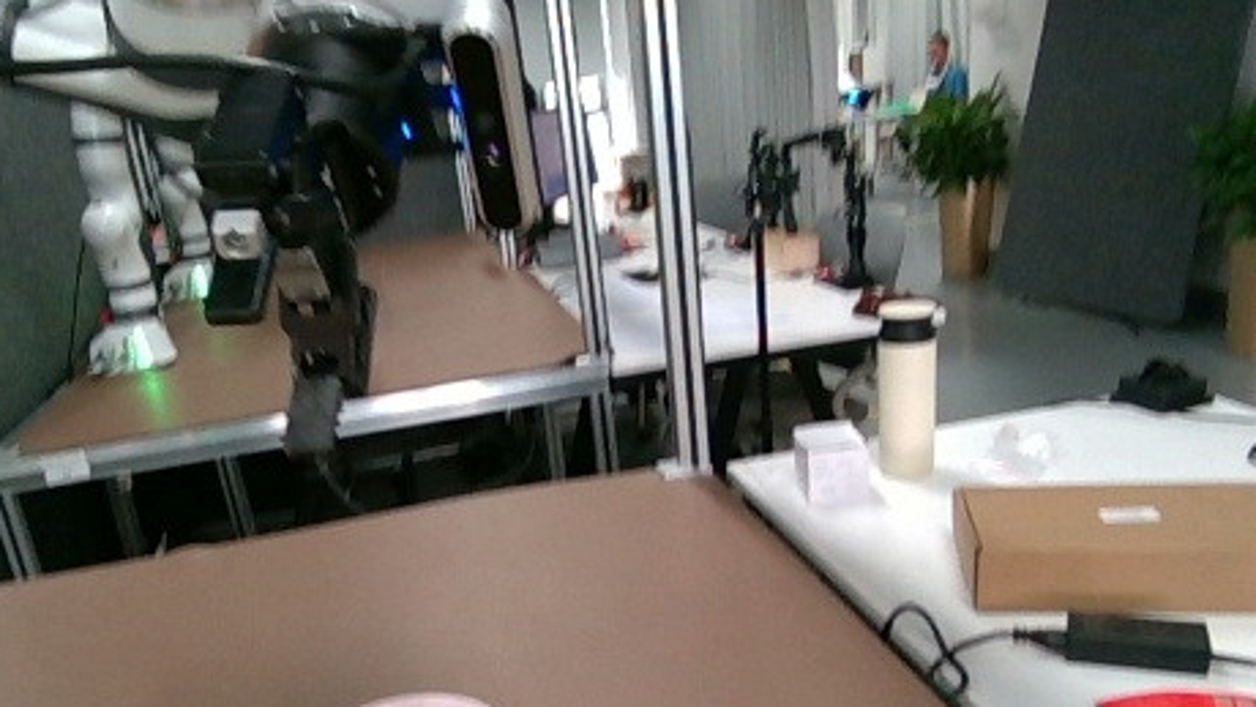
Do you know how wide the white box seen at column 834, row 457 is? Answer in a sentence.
The white box seen at column 834, row 457 is roughly 0.09m across.

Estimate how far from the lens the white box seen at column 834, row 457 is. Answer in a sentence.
The camera is separated from the white box seen at column 834, row 457 by 1.29m.

